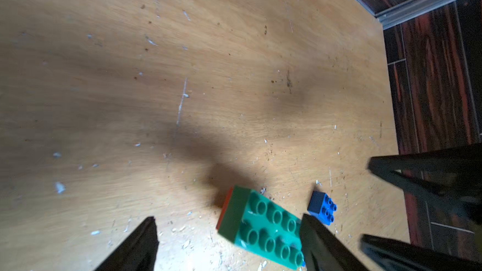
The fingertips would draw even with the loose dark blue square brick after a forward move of 121 millimeters.
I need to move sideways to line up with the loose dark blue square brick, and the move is 140 millimeters right.
